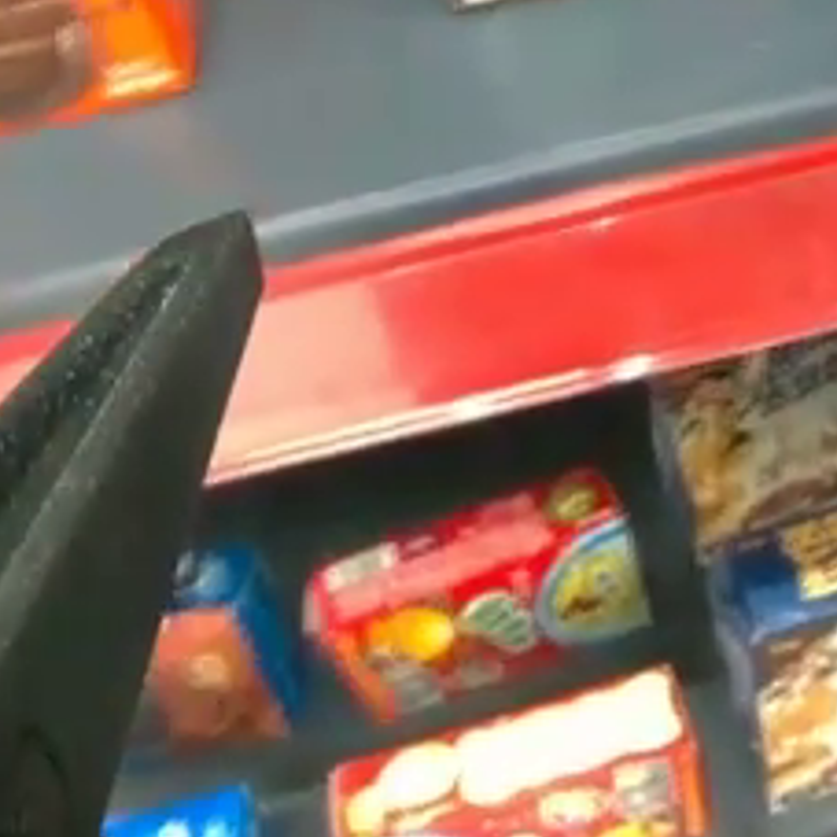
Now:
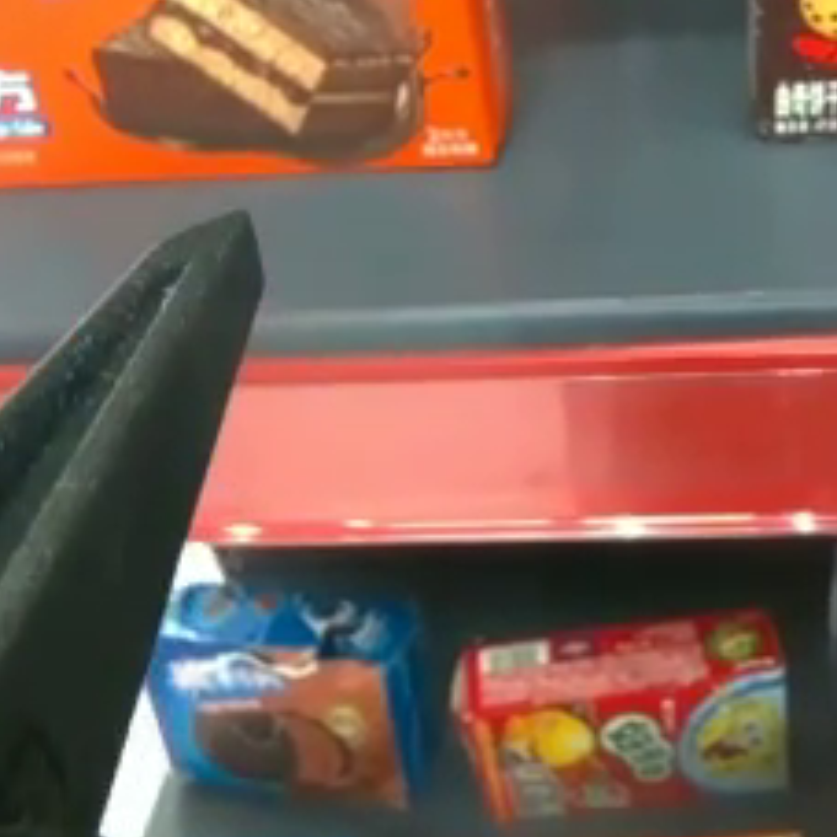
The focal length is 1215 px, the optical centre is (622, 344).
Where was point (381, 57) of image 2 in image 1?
[35, 0]
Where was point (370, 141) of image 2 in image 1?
[48, 92]
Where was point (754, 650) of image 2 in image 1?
[591, 505]
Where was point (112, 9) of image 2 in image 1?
out of view
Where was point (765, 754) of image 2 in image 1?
[623, 598]
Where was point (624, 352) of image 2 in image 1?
[354, 256]
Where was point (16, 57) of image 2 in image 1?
out of view
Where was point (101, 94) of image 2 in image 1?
out of view
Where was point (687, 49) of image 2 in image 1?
out of view
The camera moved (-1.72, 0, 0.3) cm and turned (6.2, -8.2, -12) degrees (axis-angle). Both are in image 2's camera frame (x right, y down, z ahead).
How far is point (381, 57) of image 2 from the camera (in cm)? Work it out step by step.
In image 1: (35, 0)
Lens distortion: small
With the camera's turn undone = (35, 0) rotated by (-6.2, 8.2, 12) degrees = (312, 64)
Disparity in x = 312 − 381 = -69 px
Pixels from centre = 312 − 622 = -310 px
Depth = (focal length × move right − pixels from centre × move ahead) / disparity = (1215 × (-1.72) − (-310) × 0.3) / (-69) = (-2089.8 − (-93)) / (-69) = -1996.8 / (-69) = 28.9 cm
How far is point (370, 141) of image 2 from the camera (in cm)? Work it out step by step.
In image 1: (48, 92)
Lens distortion: small
With the camera's turn undone = (48, 92) rotated by (-6.2, 8.2, 12) degrees = (302, 147)
Disparity in x = 302 − 370 = -68 px
Pixels from centre = 302 − 622 = -320 px
Depth = (focal length × move right − pixels from centre × move ahead) / disparity = (1215 × (-1.72) − (-320) × 0.3) / (-68) = (-2089.8 − (-96)) / (-68) = -1993.8 / (-68) = 29.3 cm
